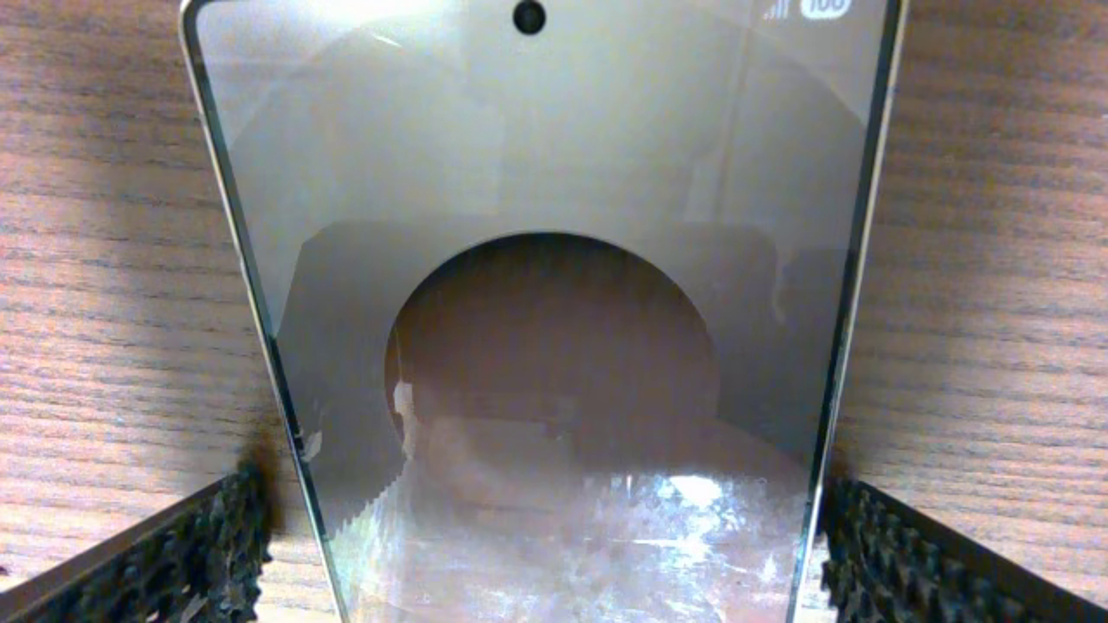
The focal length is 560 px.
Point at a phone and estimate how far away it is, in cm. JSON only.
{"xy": [547, 184], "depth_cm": 7.2}
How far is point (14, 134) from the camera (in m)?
0.073
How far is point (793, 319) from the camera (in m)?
0.080
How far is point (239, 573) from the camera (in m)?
0.087
